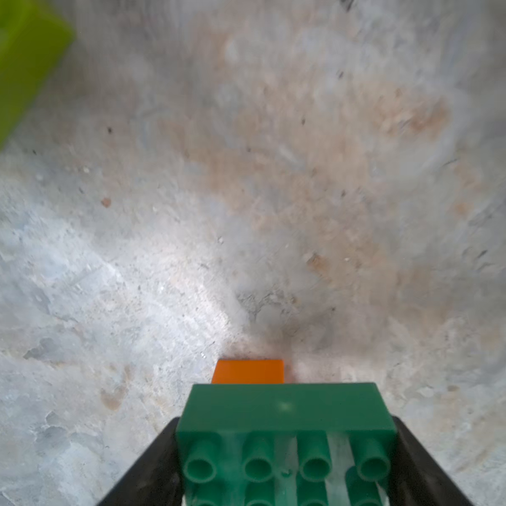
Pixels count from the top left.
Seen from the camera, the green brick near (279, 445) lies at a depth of 76 millimeters.
